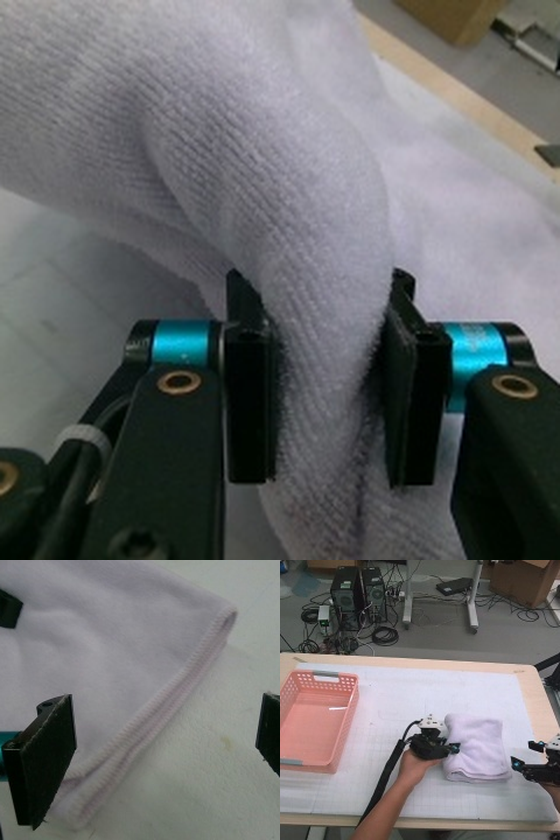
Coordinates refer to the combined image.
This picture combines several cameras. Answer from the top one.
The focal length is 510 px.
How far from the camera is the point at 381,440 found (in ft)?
0.275

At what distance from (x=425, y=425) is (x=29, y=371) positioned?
0.089 metres

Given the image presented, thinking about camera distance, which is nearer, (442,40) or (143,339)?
(143,339)

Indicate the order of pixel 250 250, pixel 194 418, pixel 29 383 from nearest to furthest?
pixel 194 418 → pixel 250 250 → pixel 29 383

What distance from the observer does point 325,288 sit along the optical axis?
8.0cm

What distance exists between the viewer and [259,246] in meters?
0.080

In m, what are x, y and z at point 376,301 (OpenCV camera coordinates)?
(0.016, 0.004, 0.084)

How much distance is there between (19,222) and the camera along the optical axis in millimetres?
140

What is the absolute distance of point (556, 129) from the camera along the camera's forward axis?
7.343ft

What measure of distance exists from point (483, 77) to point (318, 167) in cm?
255.7

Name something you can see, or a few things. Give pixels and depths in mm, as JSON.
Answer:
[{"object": "terry cloth", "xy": [285, 210], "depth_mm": 78}]

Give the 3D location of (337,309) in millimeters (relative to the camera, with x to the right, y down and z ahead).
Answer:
(9, 5, 80)

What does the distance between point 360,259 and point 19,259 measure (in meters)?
0.096

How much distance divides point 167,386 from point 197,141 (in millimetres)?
37

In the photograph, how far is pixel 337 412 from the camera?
81 mm

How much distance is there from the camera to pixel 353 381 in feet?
0.268

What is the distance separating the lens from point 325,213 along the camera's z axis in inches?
3.12
